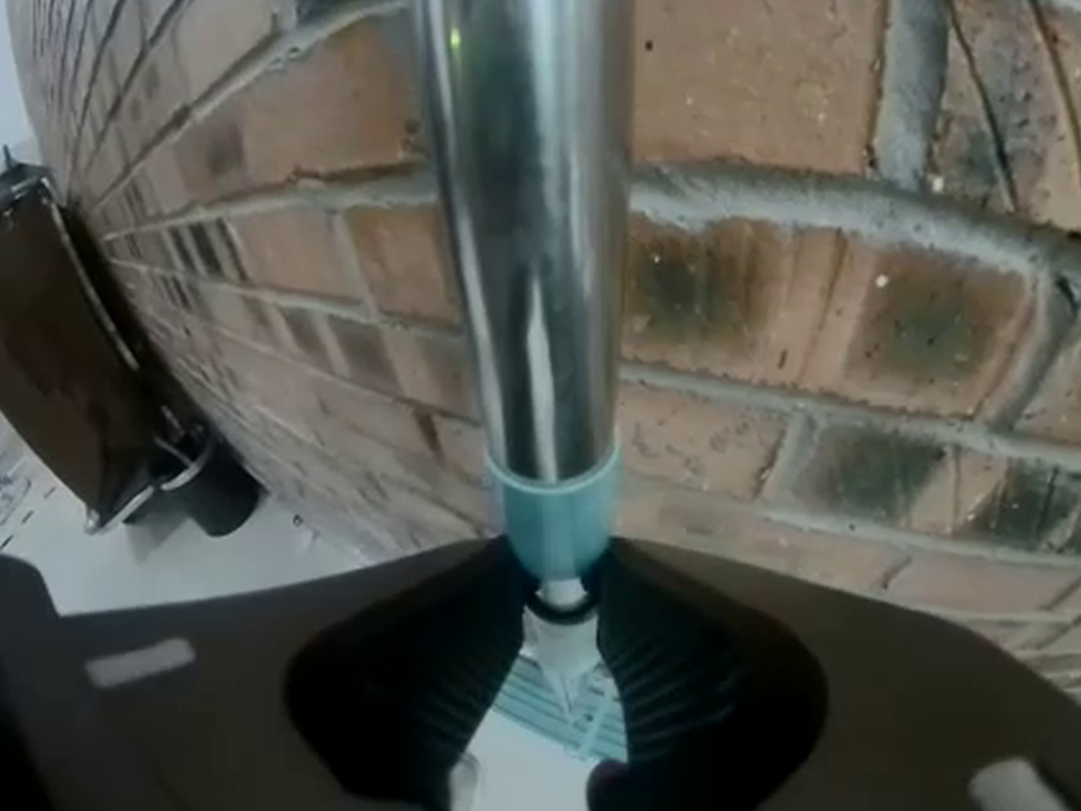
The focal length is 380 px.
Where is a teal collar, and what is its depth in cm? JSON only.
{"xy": [551, 513], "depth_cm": 8.1}
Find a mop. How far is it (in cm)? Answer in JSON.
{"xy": [513, 19], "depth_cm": 4.0}
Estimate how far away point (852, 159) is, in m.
0.068
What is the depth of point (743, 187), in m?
0.082
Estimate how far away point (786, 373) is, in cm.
10.6
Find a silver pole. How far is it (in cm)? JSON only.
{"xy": [513, 276], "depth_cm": 5.8}
